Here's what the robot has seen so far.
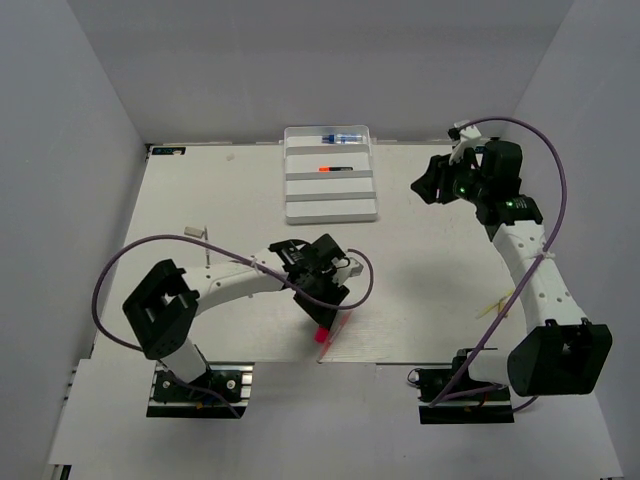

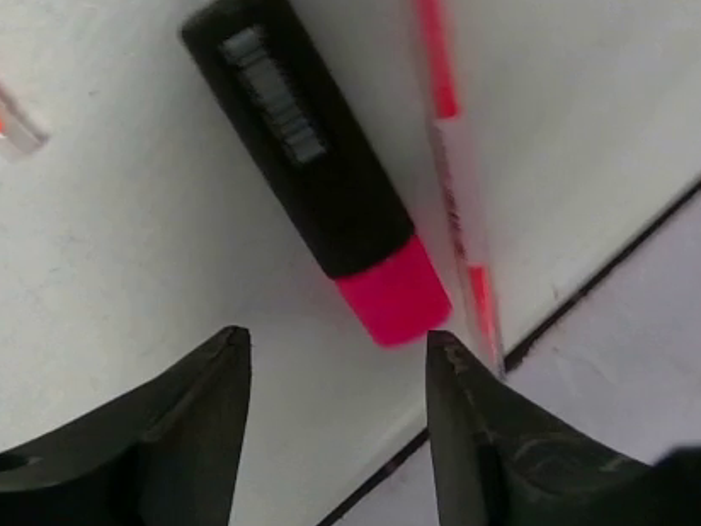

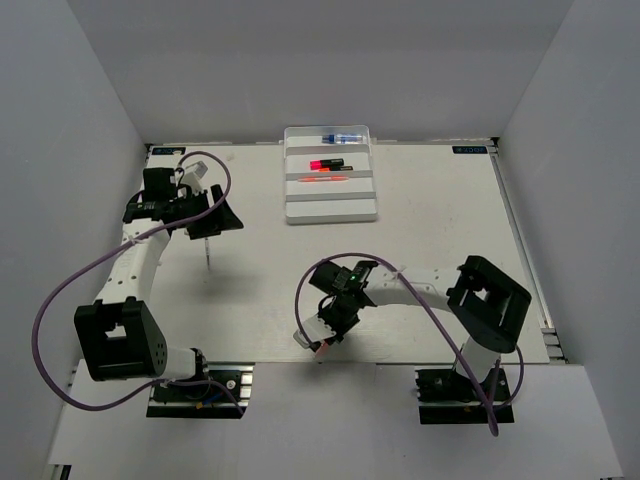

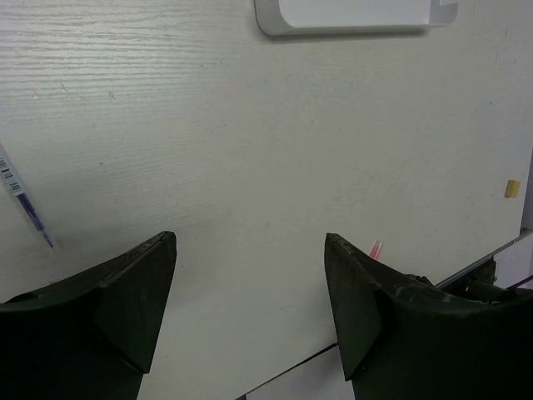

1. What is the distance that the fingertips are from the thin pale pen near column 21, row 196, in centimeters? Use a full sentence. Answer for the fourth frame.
Measured at the fingertips, my distance to the thin pale pen near column 21, row 196 is 19 centimeters.
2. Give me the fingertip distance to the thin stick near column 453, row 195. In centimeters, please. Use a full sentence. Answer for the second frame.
The Euclidean distance from the gripper fingertips to the thin stick near column 453, row 195 is 6 centimeters.
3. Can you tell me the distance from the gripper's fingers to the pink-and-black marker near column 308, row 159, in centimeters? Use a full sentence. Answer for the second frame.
The pink-and-black marker near column 308, row 159 lies roughly 4 centimeters from the fingertips.
